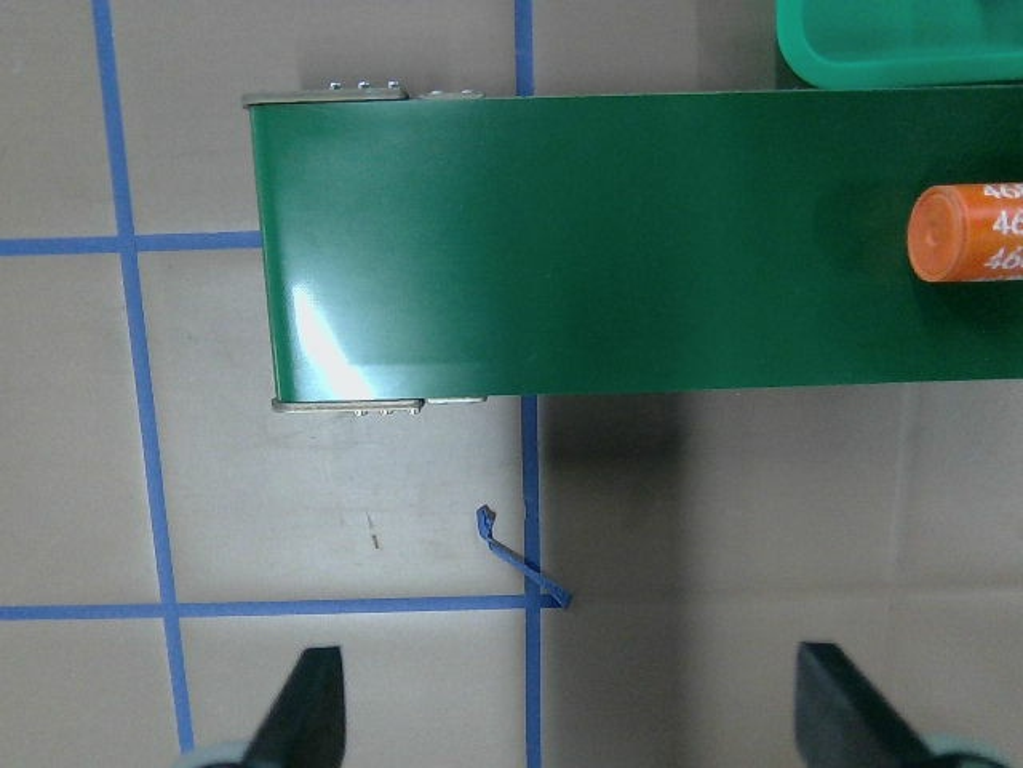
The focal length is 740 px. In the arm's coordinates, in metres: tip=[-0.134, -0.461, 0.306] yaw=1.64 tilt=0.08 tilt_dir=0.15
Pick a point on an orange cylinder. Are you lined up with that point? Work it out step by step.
Orange cylinder: pixel (964, 236)
Where the gripper would land: (532, 387)
Offset right in the picture ≈ 0.191 m
Offset up in the picture ≈ 0.089 m
Picture right, in the arm's axes = (cos(yaw), sin(yaw)) = (cos(1.64), sin(1.64)) = (-0.069, 0.998)
Picture up, in the arm's axes = (-sin(yaw), cos(yaw)) = (-0.998, -0.069)
Move = offset right × picture right + offset up × picture up = 0.191 × (-0.069, 0.998) + 0.089 × (-0.998, -0.069) = (-0.102, 0.184) m
Target = tip + move = (-0.134, -0.461) + (-0.102, 0.184) = (-0.236, -0.277) m
Length of the move = √((-0.102)² + 0.184²) = 0.210 m
Lined up (within 0.02 m)? 0.210 ≥ 0.02, so no
